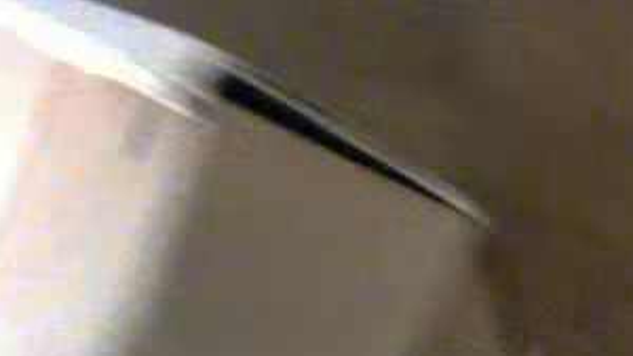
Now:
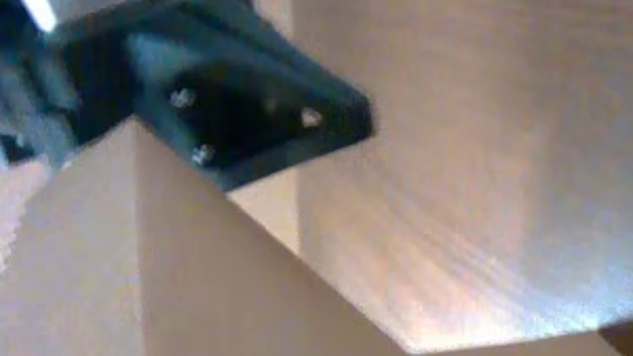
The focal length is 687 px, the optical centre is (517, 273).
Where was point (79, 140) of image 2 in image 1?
moved
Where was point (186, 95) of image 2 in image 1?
out of view
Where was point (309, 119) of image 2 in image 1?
out of view
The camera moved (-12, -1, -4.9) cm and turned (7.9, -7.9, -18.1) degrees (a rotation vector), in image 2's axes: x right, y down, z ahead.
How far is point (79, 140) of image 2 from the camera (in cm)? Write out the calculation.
In image 1: it moved, so can't triangulate
Depth by eye ~ 23.1 cm
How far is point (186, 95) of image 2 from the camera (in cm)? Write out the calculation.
In image 1: out of view, so can't triangulate
Depth by eye ~ 23.8 cm
